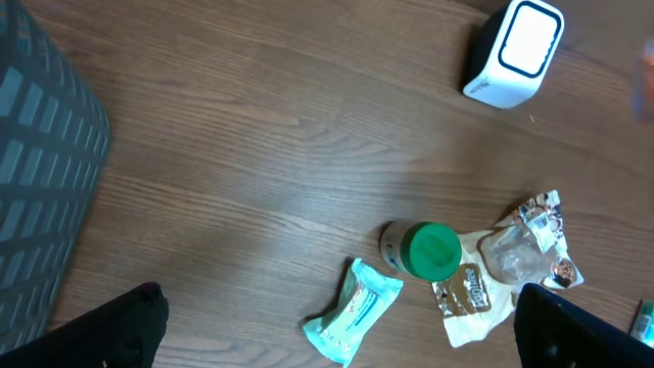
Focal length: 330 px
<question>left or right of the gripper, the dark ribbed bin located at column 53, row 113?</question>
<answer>left</answer>
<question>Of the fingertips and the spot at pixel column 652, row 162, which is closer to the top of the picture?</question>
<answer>the spot at pixel column 652, row 162</answer>
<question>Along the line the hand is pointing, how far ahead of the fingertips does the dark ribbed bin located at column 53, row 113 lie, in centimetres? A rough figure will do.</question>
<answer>17</answer>
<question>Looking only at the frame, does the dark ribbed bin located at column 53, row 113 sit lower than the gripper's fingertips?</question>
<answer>no</answer>
